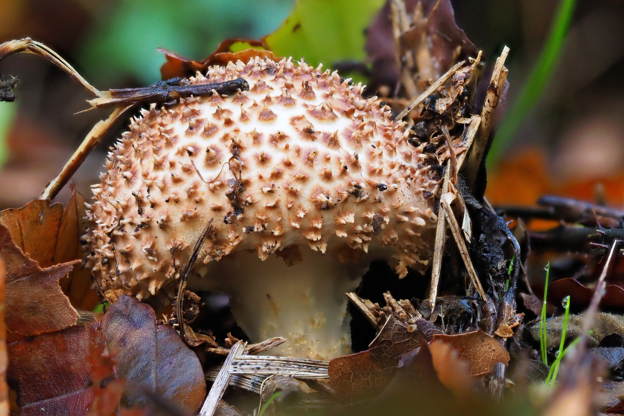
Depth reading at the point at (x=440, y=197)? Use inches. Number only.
5.3
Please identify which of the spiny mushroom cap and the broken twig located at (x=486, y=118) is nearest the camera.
spiny mushroom cap
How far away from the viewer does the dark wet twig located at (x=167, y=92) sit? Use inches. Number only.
5.3
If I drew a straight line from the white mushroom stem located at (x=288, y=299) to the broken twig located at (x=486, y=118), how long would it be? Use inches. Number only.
2.3
